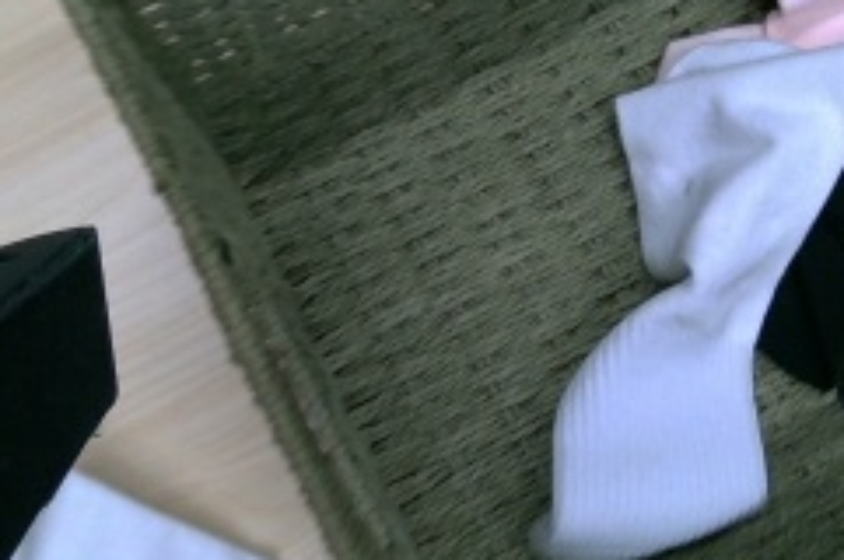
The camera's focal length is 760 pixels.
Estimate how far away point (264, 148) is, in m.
0.287
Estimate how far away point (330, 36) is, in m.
0.288
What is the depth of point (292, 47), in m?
0.280
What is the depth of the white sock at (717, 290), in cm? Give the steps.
Real size ~ 17.5 cm
Edges: (667, 547), (766, 42)
Apparent size = sqrt((766 - 667)**2 + (547 - 42)**2) = 515 px
Depth = focal length * real size / apparent size = 760 * 17.5 / 515 = 25.8 cm
